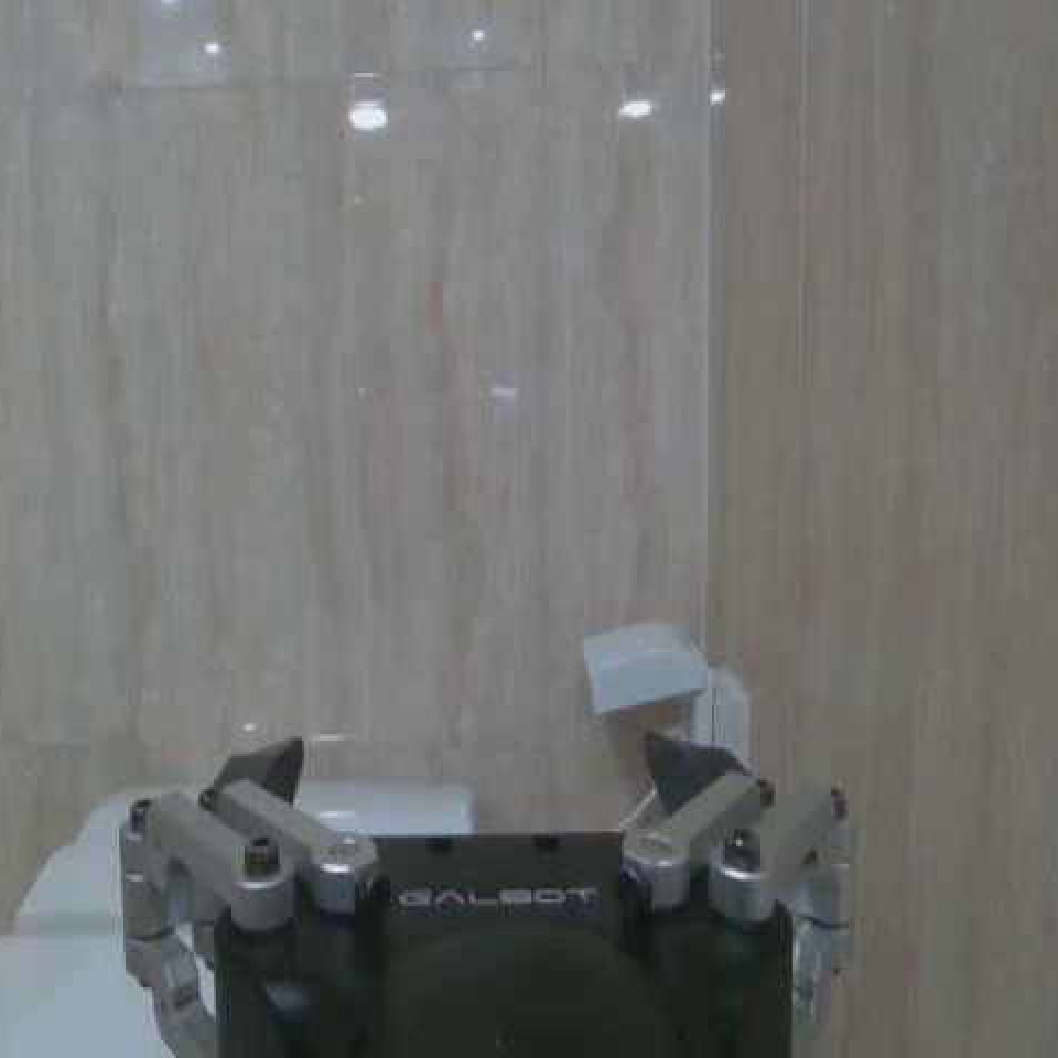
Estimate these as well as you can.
grip width for the small white wall box at 635,662	10.4 cm
estimated depth of the small white wall box at 635,662	68.2 cm
